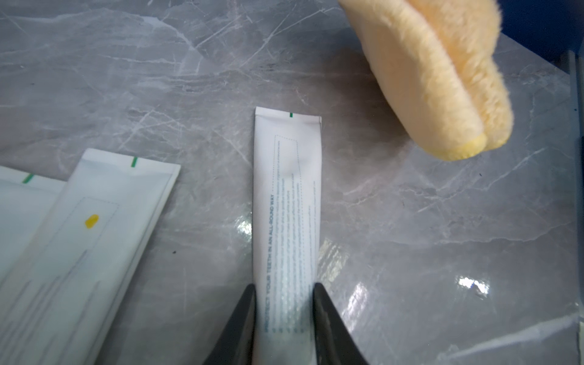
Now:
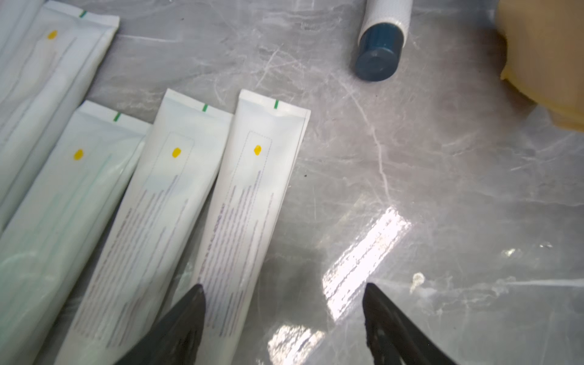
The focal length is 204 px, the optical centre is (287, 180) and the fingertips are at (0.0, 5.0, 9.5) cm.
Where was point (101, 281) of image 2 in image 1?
out of view
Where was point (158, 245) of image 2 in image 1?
out of view
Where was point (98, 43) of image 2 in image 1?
out of view
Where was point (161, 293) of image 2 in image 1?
out of view
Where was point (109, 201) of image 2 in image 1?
out of view
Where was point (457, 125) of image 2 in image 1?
[355, 171]
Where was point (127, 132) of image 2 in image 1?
out of view
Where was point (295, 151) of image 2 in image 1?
[151, 216]
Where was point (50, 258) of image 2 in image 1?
out of view
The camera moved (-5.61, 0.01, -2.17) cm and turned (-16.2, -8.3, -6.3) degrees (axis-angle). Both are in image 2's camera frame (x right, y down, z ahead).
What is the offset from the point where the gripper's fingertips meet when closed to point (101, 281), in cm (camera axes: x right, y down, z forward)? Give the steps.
Same point in image 1: out of view, so can't triangulate
Estimated depth ≈ 10.6 cm
Right of the camera ≈ -9.7 cm
Down from the camera ≈ 4.9 cm
From the fingertips = (right, down, depth) − fingertips = (-9.7, 4.9, 10.6) − (0.0, 5.0, 9.5) = (-9.7, -0.1, 1.1) cm
If I closed now, would that point be between the fingertips? no
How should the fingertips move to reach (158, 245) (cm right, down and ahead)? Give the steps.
Same point in image 1: out of view, so can't triangulate
Estimated depth ≈ 11.2 cm
Right of the camera ≈ -7.1 cm
Down from the camera ≈ 3.4 cm
From the fingertips = (right, down, depth) − fingertips = (-7.1, 3.4, 11.2) − (0.0, 5.0, 9.5) = (-7.1, -1.6, 1.7) cm
If I closed now, would that point be between the fingertips? no
